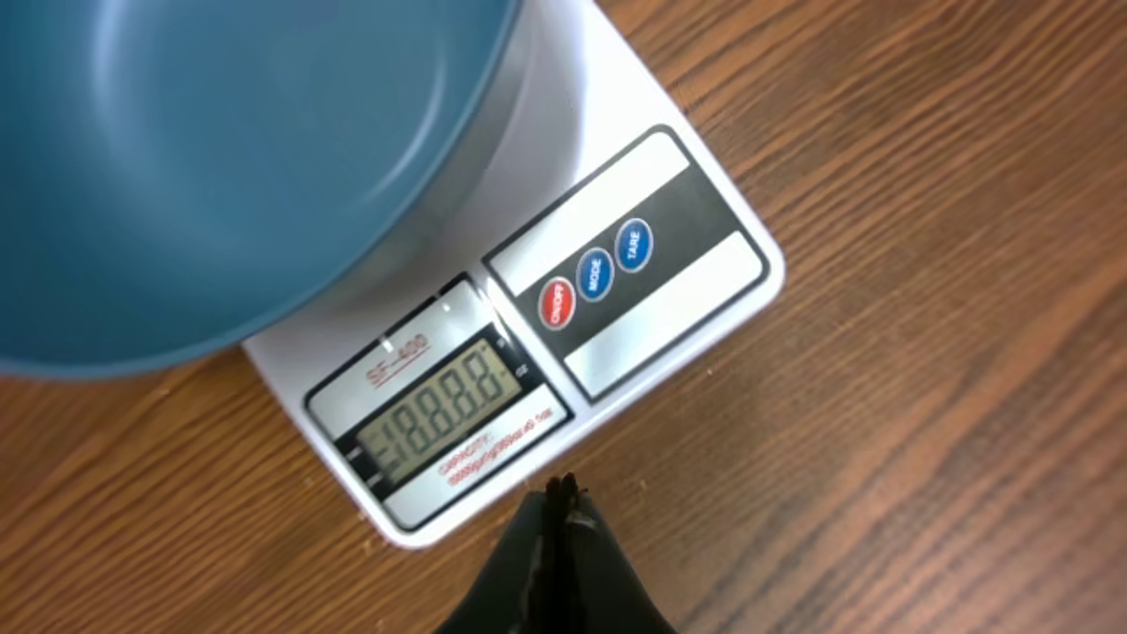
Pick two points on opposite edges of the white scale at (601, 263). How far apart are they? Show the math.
Real span ≈ 15.1 cm
Edges: (296, 423), (687, 122)
Span in pixels = sqrt((687 - 296)^2 + (423 - 122)^2) = 493 px
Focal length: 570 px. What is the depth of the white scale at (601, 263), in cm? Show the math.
Depth = focal length * real span / span in pixels = 570 * 15.1 / 493 = 17.5 cm
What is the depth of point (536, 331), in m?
0.174
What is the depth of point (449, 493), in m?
0.179
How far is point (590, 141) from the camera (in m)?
0.169
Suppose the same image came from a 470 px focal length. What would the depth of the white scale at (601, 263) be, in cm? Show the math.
Depth = focal length * real span / span in pixels = 470 * 15.1 / 493 = 14.4 cm
